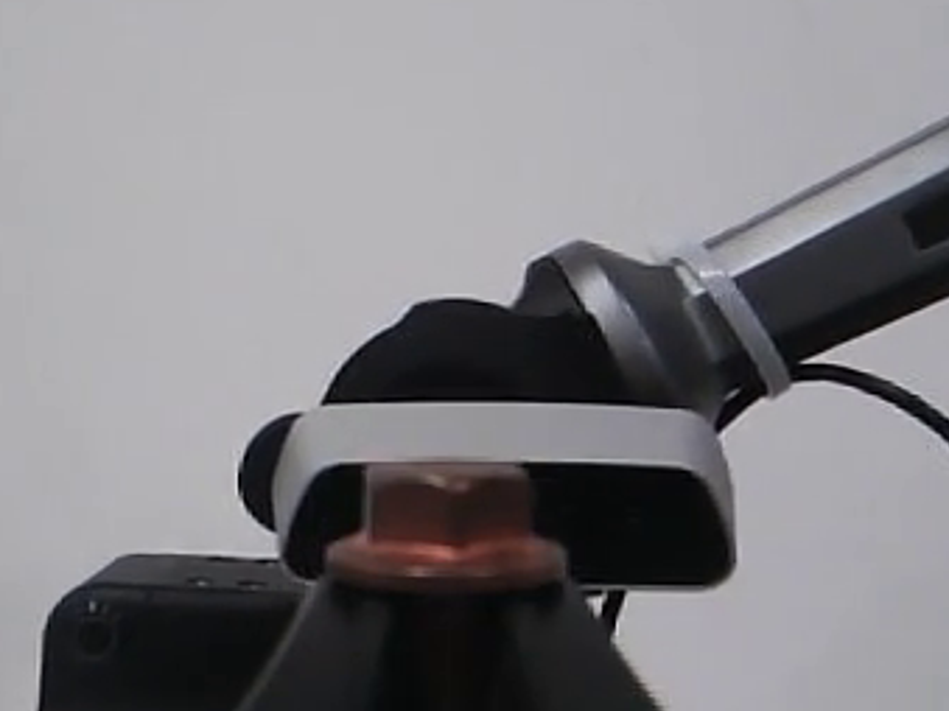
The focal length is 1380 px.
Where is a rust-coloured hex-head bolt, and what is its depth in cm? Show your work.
Pixel: (449, 527)
Endpoints: (446, 463), (446, 592)
Span in the image = 592 - 463 = 129 px
Physical span ~ 1.1 cm
Depth = focal length * physical span / span in the image = 1380 * 1.1 / 129 = 11.8 cm
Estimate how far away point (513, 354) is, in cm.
24.2
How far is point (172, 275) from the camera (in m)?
0.80
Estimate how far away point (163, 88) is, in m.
0.80
